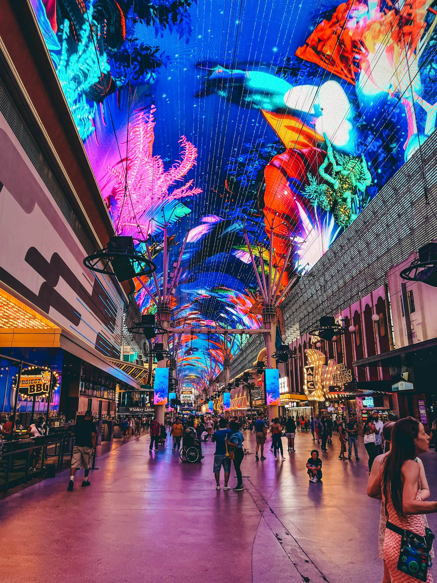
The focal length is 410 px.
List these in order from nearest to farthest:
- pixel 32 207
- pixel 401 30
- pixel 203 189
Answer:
pixel 32 207
pixel 401 30
pixel 203 189

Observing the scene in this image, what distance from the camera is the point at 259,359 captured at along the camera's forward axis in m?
55.9

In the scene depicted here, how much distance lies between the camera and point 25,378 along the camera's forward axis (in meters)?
16.5

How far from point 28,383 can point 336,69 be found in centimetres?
2192

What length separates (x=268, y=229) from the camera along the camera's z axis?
119 ft

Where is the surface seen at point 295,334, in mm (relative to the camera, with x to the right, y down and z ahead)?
(7924, 4441, 42750)

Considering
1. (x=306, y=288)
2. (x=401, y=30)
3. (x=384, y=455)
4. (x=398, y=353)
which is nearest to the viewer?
(x=384, y=455)

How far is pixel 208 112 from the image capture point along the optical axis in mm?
24766

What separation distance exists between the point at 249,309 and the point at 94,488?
45450mm

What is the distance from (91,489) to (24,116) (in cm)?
973

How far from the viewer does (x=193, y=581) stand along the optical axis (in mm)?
3936

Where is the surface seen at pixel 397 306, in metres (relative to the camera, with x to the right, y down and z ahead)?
(9.45, 0.78, 21.83)

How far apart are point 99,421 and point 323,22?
23.2m

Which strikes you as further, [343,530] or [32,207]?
[32,207]

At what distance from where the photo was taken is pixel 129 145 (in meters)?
21.9

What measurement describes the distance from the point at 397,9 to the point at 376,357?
1605 centimetres

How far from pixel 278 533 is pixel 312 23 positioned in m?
22.6

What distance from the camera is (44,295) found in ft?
44.8

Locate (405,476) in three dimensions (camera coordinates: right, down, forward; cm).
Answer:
(124, 123, 273)

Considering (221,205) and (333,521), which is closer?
(333,521)

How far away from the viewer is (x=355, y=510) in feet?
22.8

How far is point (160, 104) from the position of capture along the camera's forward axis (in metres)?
22.2
